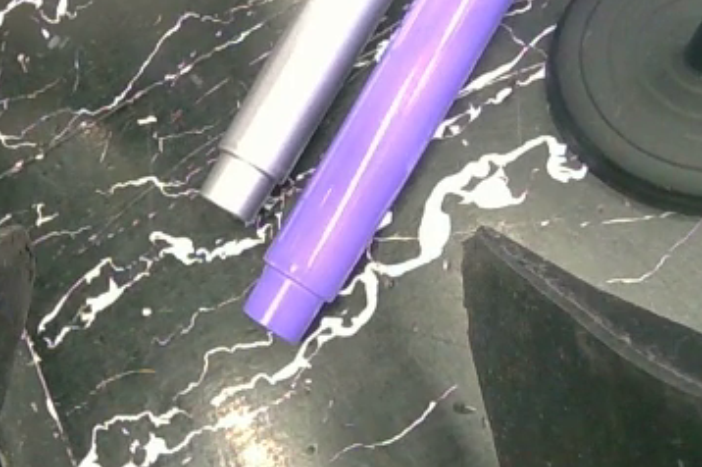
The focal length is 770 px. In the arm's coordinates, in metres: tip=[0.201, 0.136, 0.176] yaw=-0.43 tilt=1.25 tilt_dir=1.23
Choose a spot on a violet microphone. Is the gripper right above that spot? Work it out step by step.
Violet microphone: pixel (426, 101)
Spot straight below the gripper: (349, 348)
Offset right in the image ≈ 0.036 m
Offset up in the image ≈ 0.086 m
Image right, in the arm's axes = (cos(yaw), sin(yaw)) = (cos(-0.43), sin(-0.43)) = (0.909, -0.417)
Image up, in the arm's axes = (-sin(yaw), cos(yaw)) = (0.417, 0.909)
Move = offset right * image right + offset up * image up = 0.036 * (0.909, -0.417) + 0.086 * (0.417, 0.909) = (0.069, 0.063) m
New position = tip + move = (0.201, 0.136) + (0.069, 0.063) = (0.270, 0.199) m
Distance to move = sqrt(0.069^2 + 0.063^2) = 0.093 m
Lined up (within 0.02 m)? 0.093 >= 0.02, so no
